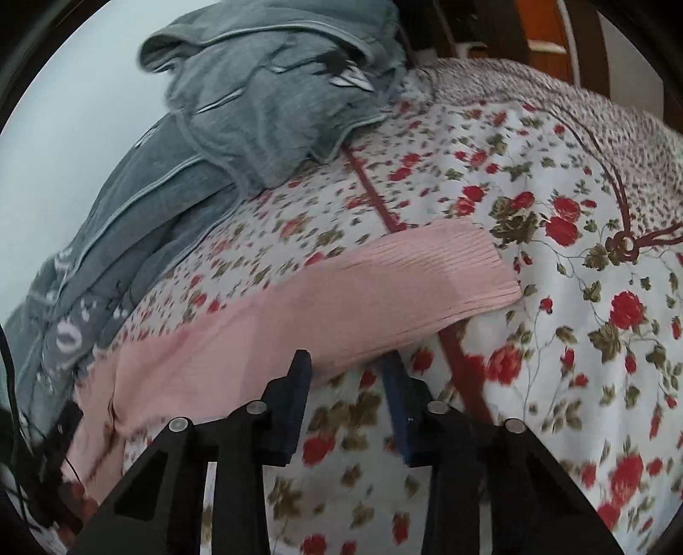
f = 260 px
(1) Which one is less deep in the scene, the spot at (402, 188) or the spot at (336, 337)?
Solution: The spot at (336, 337).
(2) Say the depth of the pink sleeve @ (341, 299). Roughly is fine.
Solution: 0.14 meters.
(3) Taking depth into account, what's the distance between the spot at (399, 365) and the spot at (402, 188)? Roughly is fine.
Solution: 0.16 meters.
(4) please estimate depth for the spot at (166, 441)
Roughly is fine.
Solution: 0.06 meters.
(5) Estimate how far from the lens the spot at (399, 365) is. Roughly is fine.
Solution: 0.10 meters.
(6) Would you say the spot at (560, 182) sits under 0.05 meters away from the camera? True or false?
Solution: False.
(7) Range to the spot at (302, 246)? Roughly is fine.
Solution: 0.21 meters.
